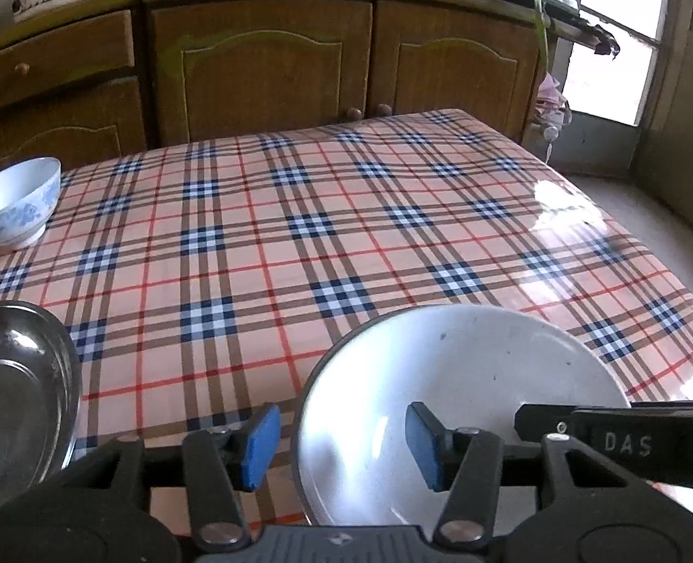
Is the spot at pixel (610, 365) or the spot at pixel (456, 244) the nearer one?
the spot at pixel (610, 365)

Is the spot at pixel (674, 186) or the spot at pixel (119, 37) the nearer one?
the spot at pixel (119, 37)

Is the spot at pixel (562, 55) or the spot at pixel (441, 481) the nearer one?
the spot at pixel (441, 481)

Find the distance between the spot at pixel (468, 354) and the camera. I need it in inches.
about 7.5 inches

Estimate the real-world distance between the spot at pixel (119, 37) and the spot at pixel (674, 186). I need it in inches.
about 93.2 inches

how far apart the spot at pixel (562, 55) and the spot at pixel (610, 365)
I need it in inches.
about 56.7 inches

